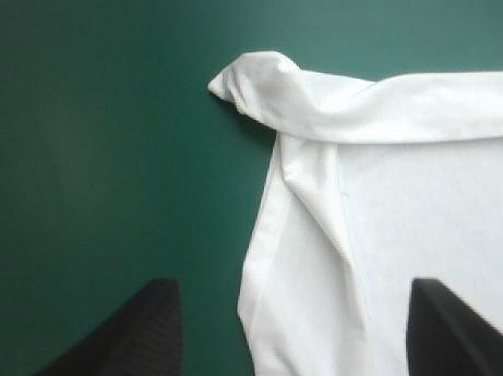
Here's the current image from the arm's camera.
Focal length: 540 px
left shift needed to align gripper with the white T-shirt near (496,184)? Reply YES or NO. NO
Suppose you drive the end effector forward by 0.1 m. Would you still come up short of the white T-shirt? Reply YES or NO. YES
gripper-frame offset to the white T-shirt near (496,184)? right by 0.166 m / down by 0.090 m / forward by 0.303 m
